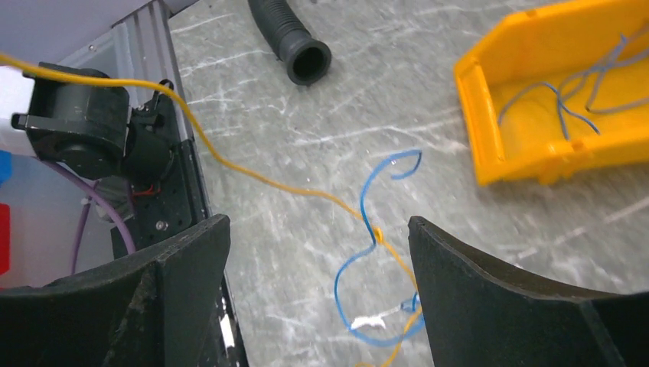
Sideways move to line up with the yellow bin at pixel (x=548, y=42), please. No need to be exact.
right: 19cm

Give me the range from the camera to the yellow bin. No need to be exact.
about 27cm

